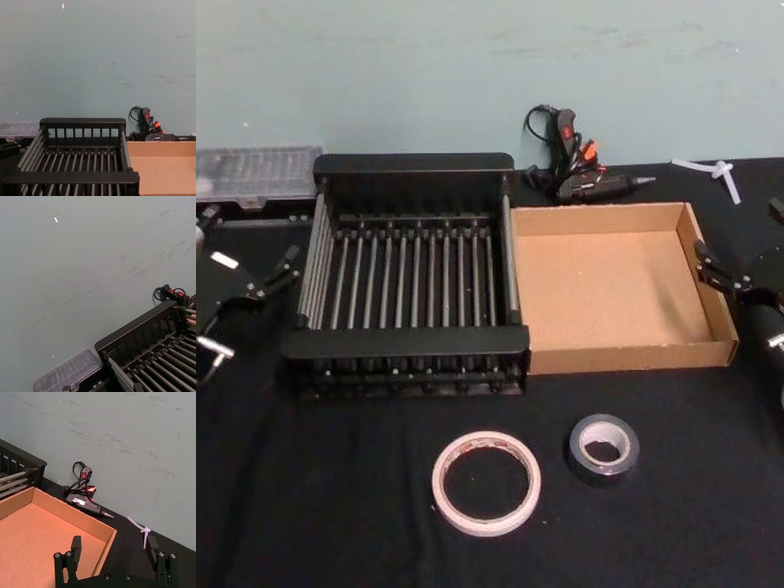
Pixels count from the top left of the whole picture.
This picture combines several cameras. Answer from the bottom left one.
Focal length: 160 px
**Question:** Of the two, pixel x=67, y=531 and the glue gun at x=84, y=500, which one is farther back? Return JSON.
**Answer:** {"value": "glue gun at x=84, y=500"}

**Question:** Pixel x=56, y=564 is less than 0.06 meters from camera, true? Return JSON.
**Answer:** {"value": false}

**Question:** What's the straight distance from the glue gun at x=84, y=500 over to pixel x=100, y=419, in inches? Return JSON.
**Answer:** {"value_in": 7.5}

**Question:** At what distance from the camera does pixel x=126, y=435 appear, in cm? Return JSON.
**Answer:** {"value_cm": 35.6}

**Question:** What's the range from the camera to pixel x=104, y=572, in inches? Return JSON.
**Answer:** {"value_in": 10.7}

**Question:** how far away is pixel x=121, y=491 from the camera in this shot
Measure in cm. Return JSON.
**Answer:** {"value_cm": 40.6}

